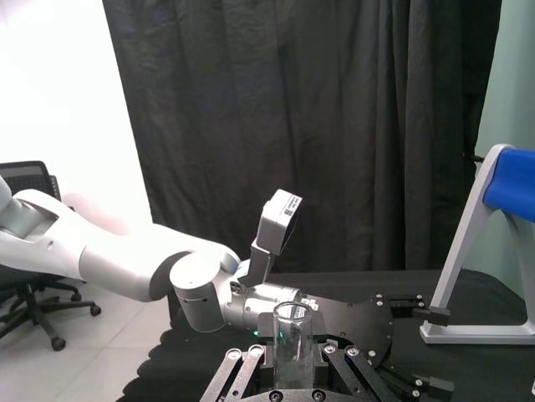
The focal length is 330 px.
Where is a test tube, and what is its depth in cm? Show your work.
Position in the image: (302, 364)
Opposite edges: (274, 345), (312, 345)
Span in pixels = 312 - 274 = 38 px
Actual span ≈ 1.7 cm
Distance = focal length * actual span / span in pixels = 330 * 1.7 / 38 = 14.8 cm
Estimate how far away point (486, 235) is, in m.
1.132
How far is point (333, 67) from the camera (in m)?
1.072
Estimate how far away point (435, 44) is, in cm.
74.5
